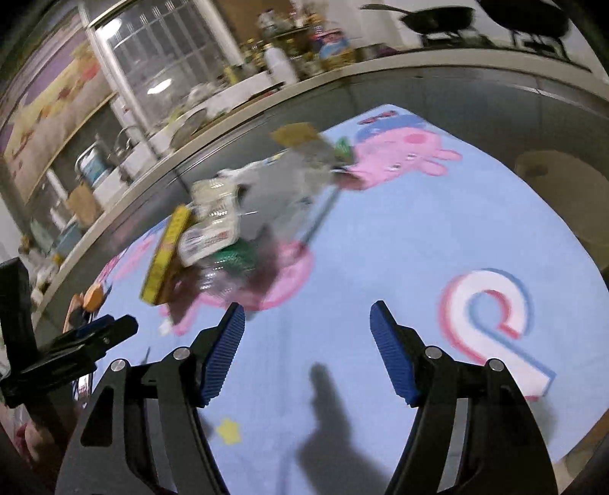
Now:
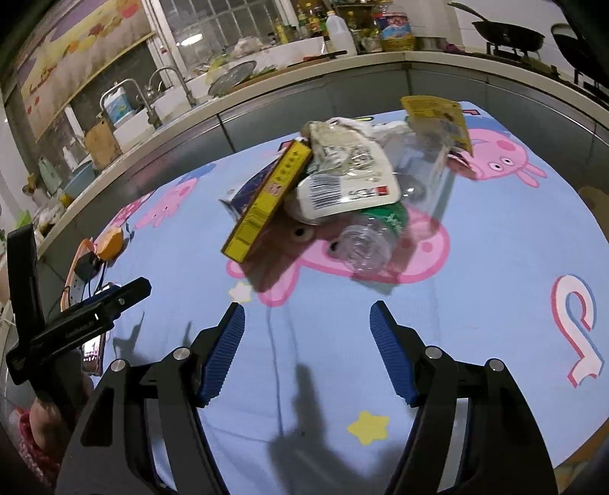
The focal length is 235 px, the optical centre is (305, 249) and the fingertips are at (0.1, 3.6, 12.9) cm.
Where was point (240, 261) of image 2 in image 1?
[158, 303]
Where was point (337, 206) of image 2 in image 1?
[199, 253]
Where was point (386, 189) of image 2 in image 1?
[226, 234]
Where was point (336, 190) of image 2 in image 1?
[198, 241]
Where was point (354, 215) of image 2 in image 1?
[213, 258]
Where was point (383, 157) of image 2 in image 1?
[231, 205]
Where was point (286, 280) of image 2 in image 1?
[189, 315]
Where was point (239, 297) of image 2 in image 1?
[164, 330]
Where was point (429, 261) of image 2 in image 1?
[287, 286]
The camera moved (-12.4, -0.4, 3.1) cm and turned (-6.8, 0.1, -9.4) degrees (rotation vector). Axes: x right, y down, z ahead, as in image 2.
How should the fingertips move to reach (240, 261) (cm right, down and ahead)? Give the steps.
Match in image 1: (158, 303)
Lens distortion: too large to triangulate
Estimated depth ≈ 19.2 cm
Right of the camera ≈ -5.5 cm
Down from the camera ≈ 1.0 cm
From the fingertips = (right, down, depth) − fingertips = (-5.5, 1.0, 19.2) − (0.1, 3.6, 12.9) = (-5.6, -2.6, 6.3) cm
Would the fingertips close on that exact spot? no
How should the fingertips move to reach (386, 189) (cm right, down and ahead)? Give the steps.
Match in image 1: (226, 234)
Lens distortion: small
With the camera's turn undone = (226, 234) rotated by (6.8, -0.1, 9.4) degrees = (230, 193)
Shift in x = 230 − 386 = -156 px
Pixels from centre = 230 − 305 = -75 px
Depth = (focal length × move right − pixels from centre × move ahead) / shift = (235 × (-12.4) − (-75) × 3.1) / (-156) = (-2914 − (-232.5)) / (-156) = -2681.5 / (-156) = 17.2 cm
Right of the camera ≈ 6.3 cm
Down from the camera ≈ -4.7 cm
From the fingertips = (right, down, depth) − fingertips = (6.3, -4.7, 17.2) − (0.1, 3.6, 12.9) = (6.2, -8.3, 4.3) cm
Would the fingertips close on that exact spot? no
